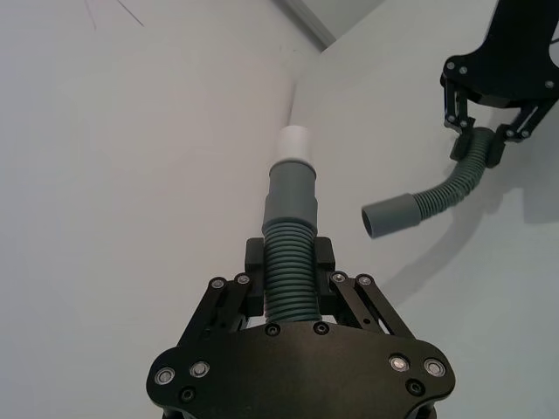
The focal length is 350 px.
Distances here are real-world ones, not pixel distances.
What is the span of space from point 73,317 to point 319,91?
58.0 centimetres

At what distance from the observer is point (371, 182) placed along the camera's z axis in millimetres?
419

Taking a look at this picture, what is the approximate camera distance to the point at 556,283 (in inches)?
8.90

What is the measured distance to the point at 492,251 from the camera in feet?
0.878

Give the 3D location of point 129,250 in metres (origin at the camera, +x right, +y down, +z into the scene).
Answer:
(-0.174, 0.046, 0.400)

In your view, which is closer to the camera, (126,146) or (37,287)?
(37,287)

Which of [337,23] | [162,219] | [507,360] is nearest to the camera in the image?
[507,360]

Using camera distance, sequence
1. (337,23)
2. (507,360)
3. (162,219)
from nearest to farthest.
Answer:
1. (507,360)
2. (162,219)
3. (337,23)

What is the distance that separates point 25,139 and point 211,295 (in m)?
0.370

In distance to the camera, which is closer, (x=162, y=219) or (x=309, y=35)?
(x=162, y=219)

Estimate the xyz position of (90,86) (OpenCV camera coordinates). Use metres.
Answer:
(-0.249, -0.164, 0.450)

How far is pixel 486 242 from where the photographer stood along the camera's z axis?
27.6 centimetres

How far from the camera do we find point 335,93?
64.5cm

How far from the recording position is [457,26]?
517 millimetres

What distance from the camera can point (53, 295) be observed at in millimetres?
321

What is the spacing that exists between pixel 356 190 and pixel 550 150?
0.194 meters

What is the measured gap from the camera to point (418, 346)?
0.307ft

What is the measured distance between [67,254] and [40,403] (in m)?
0.134

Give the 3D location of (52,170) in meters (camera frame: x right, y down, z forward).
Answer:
(-0.251, -0.045, 0.378)

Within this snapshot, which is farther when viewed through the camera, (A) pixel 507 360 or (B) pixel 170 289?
(B) pixel 170 289

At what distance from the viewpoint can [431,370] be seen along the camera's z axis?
0.087 metres

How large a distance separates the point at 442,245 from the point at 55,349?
1.165ft
